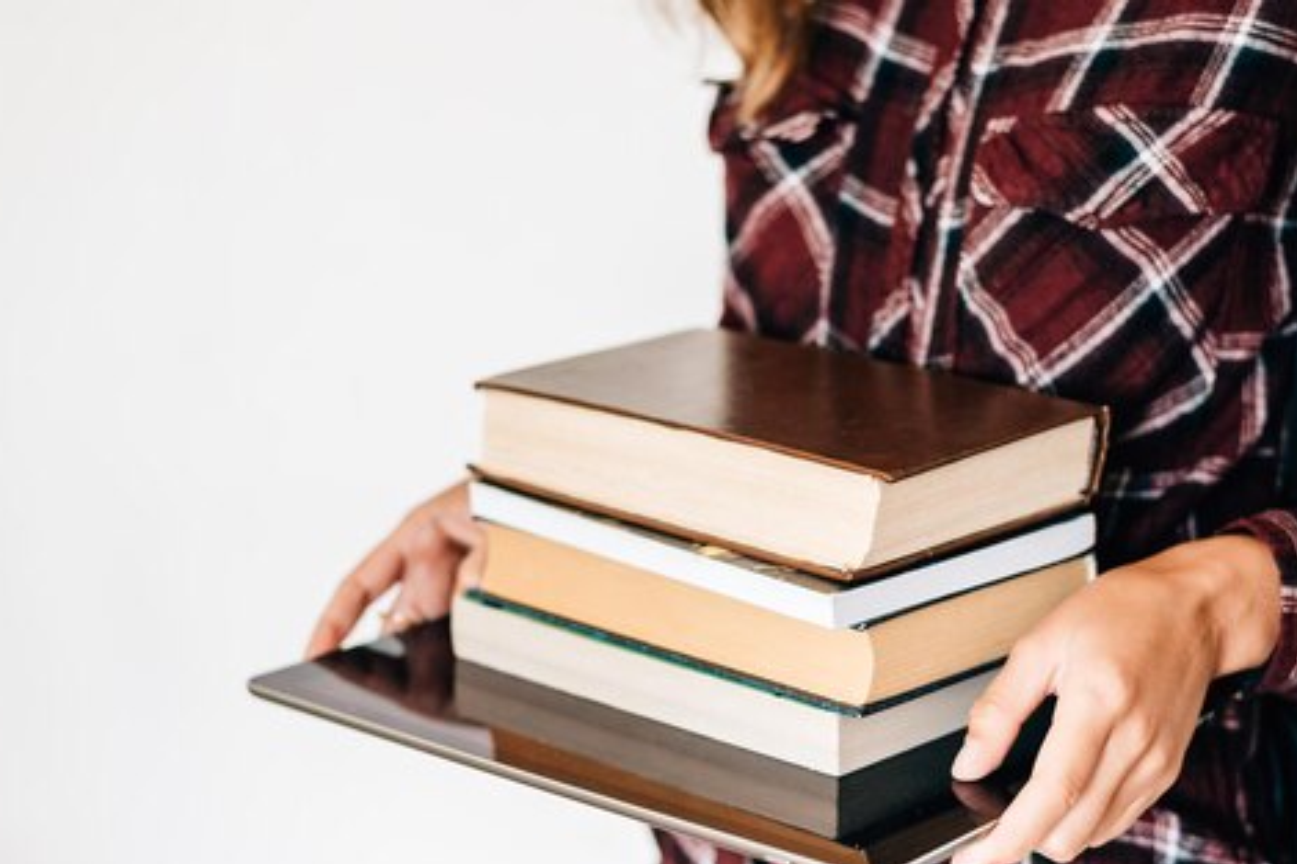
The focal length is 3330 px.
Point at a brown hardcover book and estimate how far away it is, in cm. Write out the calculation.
Location: (787, 451)
Edges: (484, 423), (1096, 473)
Size in the image = sqrt((1096 - 484)^2 + (473 - 423)^2) = 614 px
Real size: about 20.6 cm
Distance = focal length * real size / size in the image = 3330 * 20.6 / 614 = 111.7 cm
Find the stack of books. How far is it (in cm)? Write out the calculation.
Location: (774, 542)
Edges: (487, 536), (1088, 547)
Size in the image = sqrt((1088 - 487)^2 + (547 - 536)^2) = 601 px
Real size: about 20.2 cm
Distance = focal length * real size / size in the image = 3330 * 20.2 / 601 = 111.9 cm
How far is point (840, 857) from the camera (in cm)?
102.8
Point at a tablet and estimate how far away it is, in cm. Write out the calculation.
Location: (655, 763)
Edges: (252, 680), (975, 835)
Size in the image = sqrt((975 - 252)^2 + (835 - 680)^2) = 739 px
Real size: about 24.3 cm
Distance = focal length * real size / size in the image = 3330 * 24.3 / 739 = 109.5 cm
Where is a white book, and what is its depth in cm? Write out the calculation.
Location: (787, 581)
Edges: (473, 514), (1085, 553)
Size in the image = sqrt((1085 - 473)^2 + (553 - 514)^2) = 613 px
Real size: about 20.3 cm
Distance = focal length * real size / size in the image = 3330 * 20.3 / 613 = 110.3 cm
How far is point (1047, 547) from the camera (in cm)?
113.1
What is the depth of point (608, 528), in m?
1.129
